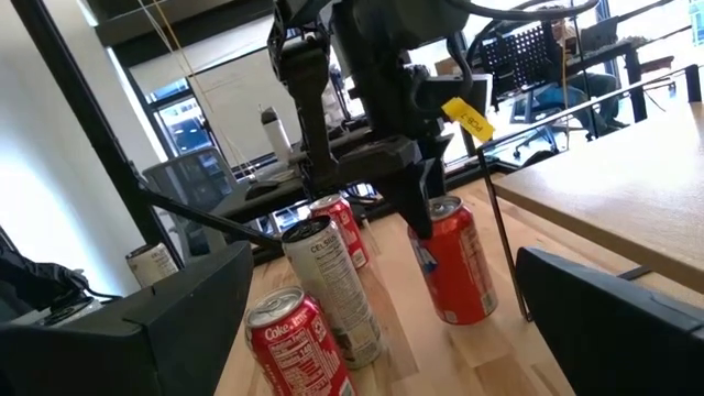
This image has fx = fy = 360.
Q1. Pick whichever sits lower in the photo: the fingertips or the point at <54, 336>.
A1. the point at <54, 336>

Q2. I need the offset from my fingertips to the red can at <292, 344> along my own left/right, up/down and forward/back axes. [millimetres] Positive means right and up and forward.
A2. -64, -149, +126

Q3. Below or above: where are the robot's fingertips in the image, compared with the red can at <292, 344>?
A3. above

